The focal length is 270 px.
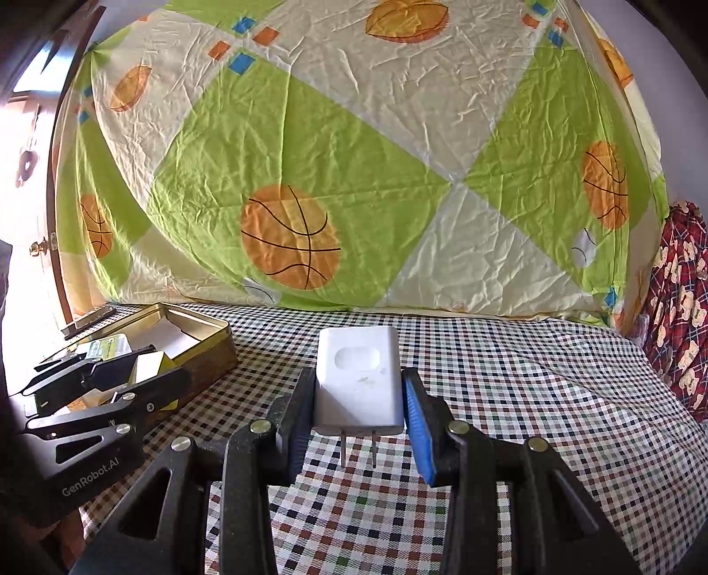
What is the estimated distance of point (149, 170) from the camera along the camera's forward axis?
1.123 feet

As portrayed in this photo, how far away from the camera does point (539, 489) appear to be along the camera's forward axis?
0.045 meters

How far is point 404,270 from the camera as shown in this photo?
383 millimetres

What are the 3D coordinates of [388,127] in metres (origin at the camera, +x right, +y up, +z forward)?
(0.042, 0.241, 0.313)

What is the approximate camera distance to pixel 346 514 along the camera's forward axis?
13.9 cm

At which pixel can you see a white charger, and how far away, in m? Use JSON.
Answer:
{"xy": [359, 385], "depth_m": 0.105}

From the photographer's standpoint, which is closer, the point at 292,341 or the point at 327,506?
the point at 327,506

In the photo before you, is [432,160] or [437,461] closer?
[437,461]

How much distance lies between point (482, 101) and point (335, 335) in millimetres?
395

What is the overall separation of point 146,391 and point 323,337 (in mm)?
101

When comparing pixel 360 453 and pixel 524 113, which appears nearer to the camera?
pixel 360 453

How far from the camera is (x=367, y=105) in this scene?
302 mm

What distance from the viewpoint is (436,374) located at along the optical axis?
28.5 cm

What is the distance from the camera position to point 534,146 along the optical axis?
292 millimetres

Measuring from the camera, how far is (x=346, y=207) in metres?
0.357

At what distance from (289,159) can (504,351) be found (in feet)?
1.283

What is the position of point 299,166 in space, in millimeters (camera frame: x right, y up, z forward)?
(-80, 192, 339)

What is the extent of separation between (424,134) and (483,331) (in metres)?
0.291
